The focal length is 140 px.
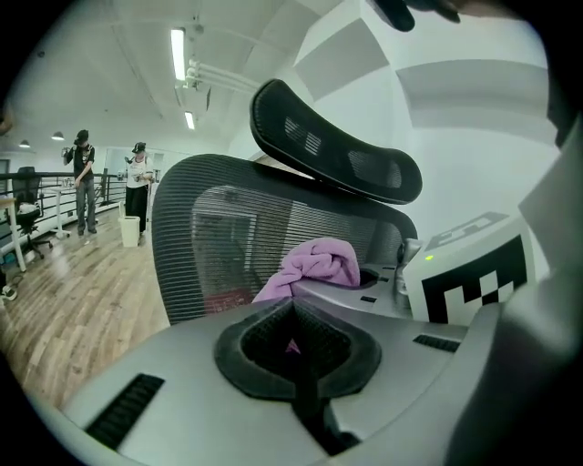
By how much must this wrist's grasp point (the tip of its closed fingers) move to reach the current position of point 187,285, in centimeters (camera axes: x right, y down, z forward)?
(-11.5, 0.3, 0.6)

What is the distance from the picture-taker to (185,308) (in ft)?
0.364

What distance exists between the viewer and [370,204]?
27.1 centimetres

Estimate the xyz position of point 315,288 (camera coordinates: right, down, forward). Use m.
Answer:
(0.023, 0.053, 0.117)

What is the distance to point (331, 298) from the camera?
10.2cm

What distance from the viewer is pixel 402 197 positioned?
9.52 inches

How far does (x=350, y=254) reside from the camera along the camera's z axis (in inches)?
5.13

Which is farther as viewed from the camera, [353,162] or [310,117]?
[353,162]

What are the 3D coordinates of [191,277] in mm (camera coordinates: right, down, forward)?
(-103, 48, 121)

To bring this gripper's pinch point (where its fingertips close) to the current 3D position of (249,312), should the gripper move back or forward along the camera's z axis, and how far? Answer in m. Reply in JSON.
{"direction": "back", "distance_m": 0.032}

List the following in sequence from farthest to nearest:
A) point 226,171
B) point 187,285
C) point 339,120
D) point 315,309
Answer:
point 339,120, point 226,171, point 187,285, point 315,309

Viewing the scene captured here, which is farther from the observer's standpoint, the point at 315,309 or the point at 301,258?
the point at 301,258

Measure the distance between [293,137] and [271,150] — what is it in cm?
3.5

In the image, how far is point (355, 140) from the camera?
0.211m

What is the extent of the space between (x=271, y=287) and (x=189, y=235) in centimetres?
10.2

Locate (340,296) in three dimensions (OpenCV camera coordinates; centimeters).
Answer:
(4.1, 5.4, 10.2)

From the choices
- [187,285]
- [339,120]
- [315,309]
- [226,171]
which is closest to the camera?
[315,309]

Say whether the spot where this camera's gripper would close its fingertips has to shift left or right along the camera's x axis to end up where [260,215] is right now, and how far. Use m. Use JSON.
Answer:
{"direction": "left", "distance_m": 0.046}

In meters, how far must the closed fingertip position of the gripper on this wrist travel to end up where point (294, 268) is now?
0.034

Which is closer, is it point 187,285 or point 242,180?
point 187,285

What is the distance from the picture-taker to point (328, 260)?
0.133 metres

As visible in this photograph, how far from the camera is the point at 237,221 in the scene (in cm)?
15.6

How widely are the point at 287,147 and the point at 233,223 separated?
4.39 inches

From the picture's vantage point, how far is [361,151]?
21.3cm

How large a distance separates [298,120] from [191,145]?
5215mm

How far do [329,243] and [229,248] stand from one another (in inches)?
4.37

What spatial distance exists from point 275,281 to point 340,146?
0.219 metres
